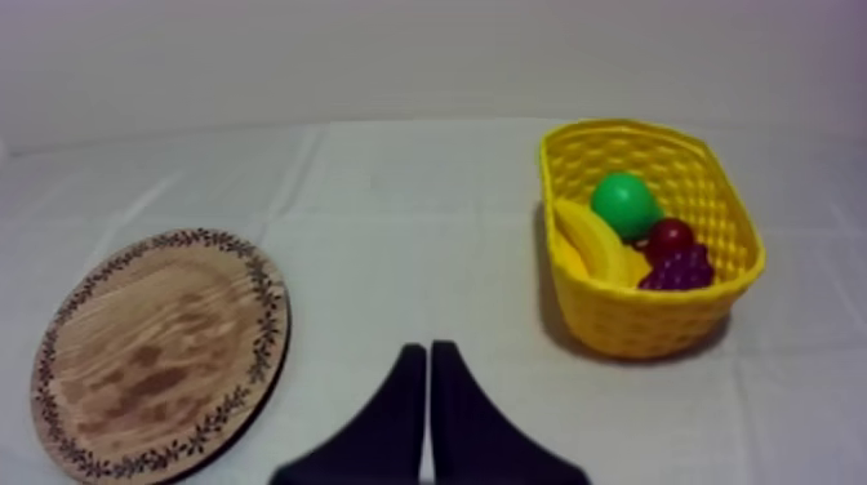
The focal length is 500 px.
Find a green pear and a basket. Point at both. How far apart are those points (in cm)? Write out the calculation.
Green pear: at (626, 201), depth ≈ 44.2 cm
Basket: at (645, 323), depth ≈ 32.8 cm
Offset across the image ≈ 9.8 cm
Depth offset = 44.2 - 32.8 = 11.4 cm
Straight-line distance = √(offset across the image² + depth offset²) = √(9.8² + 11.4²) = 15.0 cm
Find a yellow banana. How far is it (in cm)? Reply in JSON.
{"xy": [587, 239], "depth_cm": 43.5}
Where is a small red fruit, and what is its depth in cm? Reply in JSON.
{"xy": [668, 236], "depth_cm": 42.2}
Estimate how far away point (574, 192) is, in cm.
48.0
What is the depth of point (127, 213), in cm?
54.8
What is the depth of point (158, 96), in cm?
64.4
